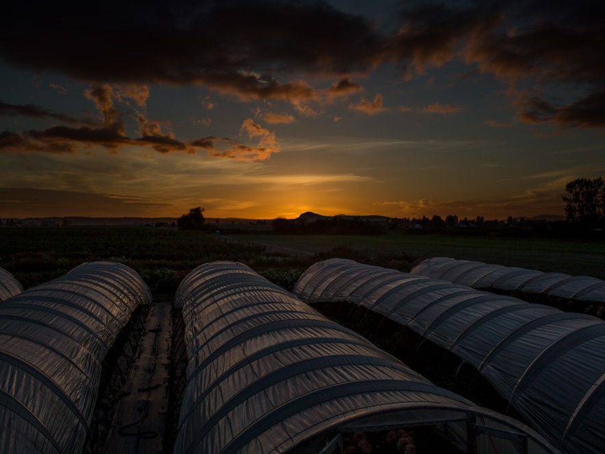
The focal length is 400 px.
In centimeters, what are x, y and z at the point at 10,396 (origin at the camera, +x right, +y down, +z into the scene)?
(-412, 240, 578)

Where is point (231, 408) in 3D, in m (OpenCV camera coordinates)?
(-0.96, 2.45, 5.43)

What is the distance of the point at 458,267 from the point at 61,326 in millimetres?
20220

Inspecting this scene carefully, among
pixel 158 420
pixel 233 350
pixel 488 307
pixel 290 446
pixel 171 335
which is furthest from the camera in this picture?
pixel 171 335

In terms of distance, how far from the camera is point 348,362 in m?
6.24

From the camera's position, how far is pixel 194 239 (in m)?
73.2

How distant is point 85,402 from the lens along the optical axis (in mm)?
7315

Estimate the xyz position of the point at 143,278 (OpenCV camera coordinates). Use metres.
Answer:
(-9.43, 3.10, 24.08)

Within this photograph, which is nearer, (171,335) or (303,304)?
(303,304)

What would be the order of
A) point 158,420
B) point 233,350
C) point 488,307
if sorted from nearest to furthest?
point 233,350 → point 158,420 → point 488,307

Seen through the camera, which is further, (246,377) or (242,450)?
(246,377)

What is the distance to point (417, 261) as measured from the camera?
3082cm

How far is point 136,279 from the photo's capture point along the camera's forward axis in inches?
757

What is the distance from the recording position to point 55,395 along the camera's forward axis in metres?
6.49

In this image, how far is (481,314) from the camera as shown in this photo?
10.6m

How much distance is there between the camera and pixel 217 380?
21.0 ft

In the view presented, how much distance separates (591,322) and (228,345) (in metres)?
8.05

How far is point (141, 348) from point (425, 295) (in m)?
9.64

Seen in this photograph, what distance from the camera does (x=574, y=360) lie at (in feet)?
24.9

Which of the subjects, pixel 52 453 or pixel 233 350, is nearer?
pixel 52 453

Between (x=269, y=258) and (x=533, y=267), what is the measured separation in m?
24.6

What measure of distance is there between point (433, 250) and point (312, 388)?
177 ft

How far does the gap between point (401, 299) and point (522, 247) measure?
53073 mm
